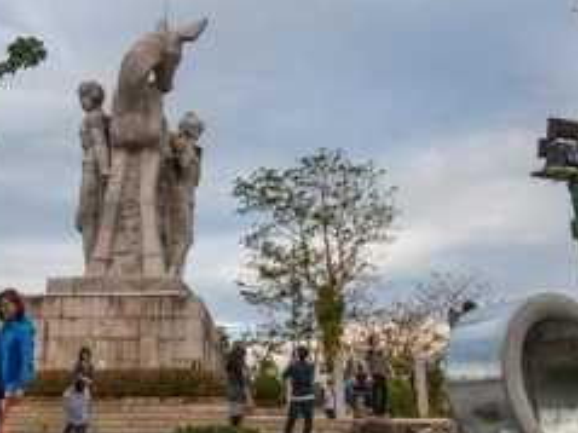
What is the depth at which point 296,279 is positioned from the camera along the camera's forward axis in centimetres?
2998

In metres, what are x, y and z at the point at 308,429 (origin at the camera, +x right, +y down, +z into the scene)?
(0.21, 2.90, 11.81)

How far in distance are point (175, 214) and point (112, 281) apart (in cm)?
242

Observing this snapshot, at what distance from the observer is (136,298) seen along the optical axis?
16204 mm

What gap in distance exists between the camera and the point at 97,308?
1608cm

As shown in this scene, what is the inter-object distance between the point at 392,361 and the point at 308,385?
20.2m

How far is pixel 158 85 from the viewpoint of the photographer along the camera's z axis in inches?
698

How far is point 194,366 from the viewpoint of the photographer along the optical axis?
51.9 ft

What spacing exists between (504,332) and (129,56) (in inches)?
469

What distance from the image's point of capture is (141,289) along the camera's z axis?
54.4 feet

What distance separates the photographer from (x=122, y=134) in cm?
1745

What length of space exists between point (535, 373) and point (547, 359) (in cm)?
20

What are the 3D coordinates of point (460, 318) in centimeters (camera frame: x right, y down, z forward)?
(176, 104, 907)

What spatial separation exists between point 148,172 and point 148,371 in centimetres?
436

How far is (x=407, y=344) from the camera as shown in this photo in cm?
3225

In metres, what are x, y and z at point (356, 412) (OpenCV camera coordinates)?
(1.37, 4.17, 18.53)

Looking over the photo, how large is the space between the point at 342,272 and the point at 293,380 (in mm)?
18275

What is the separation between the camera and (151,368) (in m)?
15.7
